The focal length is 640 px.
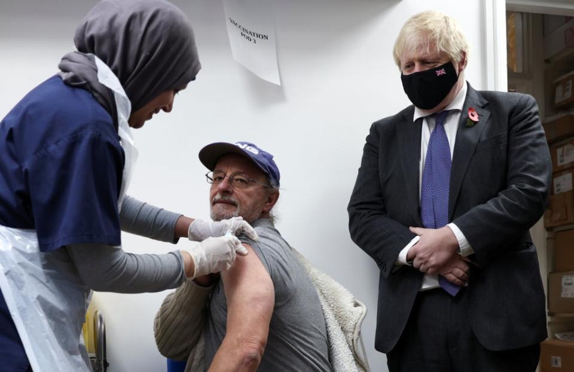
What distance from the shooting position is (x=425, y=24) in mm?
2117

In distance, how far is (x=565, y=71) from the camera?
177 inches

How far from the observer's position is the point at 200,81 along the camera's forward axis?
8.27 feet

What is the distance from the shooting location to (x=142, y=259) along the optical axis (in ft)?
4.09

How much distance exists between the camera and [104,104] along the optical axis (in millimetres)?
1194

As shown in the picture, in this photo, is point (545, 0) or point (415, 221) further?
point (545, 0)

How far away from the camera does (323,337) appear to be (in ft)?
5.76

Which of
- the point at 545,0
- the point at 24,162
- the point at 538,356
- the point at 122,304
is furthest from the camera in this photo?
the point at 545,0

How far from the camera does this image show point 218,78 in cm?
254

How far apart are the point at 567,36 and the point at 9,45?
3.44m

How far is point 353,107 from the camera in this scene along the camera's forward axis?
268 cm

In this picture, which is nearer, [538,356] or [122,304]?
[538,356]

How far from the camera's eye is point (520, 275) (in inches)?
75.0

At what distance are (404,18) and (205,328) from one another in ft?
5.44

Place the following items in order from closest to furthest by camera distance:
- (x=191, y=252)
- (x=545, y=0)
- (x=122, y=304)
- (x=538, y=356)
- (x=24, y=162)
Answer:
(x=24, y=162) → (x=191, y=252) → (x=538, y=356) → (x=122, y=304) → (x=545, y=0)

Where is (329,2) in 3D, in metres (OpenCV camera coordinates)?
(0.18, -0.77, 2.70)

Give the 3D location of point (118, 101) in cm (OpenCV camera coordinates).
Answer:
(-32, -16, 121)

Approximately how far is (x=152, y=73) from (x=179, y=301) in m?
0.73

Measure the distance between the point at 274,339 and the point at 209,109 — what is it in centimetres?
113

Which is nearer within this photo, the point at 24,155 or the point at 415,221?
the point at 24,155

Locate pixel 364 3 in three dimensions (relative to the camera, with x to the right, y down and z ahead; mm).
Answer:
(330, -779, 2742)

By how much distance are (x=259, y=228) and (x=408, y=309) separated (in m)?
0.54

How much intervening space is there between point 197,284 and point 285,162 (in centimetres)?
94
